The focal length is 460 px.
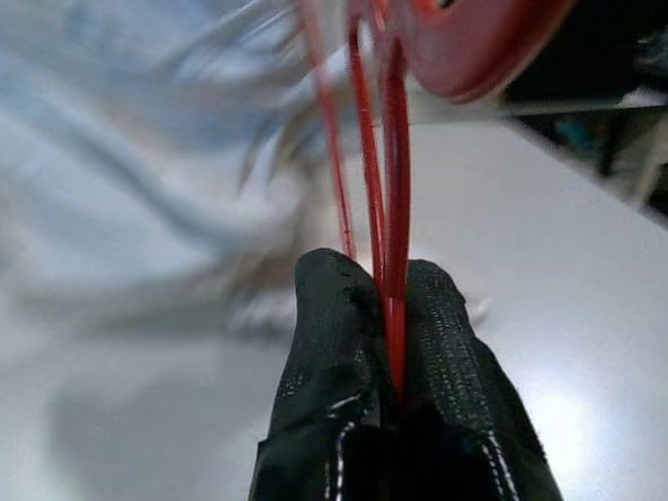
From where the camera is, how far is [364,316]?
0.068 meters

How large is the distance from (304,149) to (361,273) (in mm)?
203

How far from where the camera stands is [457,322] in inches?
2.75

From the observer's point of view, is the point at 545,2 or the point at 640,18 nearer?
the point at 545,2

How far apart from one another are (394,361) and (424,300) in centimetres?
1.2

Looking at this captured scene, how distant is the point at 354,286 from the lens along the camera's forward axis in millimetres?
74

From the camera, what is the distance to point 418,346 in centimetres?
6.7

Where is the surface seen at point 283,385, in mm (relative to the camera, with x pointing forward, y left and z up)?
(64, 7, -19)

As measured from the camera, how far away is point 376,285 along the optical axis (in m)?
0.080

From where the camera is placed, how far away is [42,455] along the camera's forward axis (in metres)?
0.283

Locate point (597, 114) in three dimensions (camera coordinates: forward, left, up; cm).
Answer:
(93.7, -55.6, 28.7)

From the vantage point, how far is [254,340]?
1.120 feet

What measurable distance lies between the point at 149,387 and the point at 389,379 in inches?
11.80

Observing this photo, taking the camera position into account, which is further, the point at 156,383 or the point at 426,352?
the point at 156,383

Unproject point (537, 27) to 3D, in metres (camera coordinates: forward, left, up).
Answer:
(0.049, -0.022, 0.025)

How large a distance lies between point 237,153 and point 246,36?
6.2 cm

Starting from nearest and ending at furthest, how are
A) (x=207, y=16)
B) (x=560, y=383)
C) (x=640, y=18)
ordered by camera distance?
(x=207, y=16) → (x=560, y=383) → (x=640, y=18)

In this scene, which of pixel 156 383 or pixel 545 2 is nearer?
pixel 545 2

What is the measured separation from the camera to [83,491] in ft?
0.865

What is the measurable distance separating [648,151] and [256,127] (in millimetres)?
967

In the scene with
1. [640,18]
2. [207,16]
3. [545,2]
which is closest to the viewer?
[545,2]

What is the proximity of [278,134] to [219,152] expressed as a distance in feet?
0.115

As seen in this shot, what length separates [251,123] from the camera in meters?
0.256
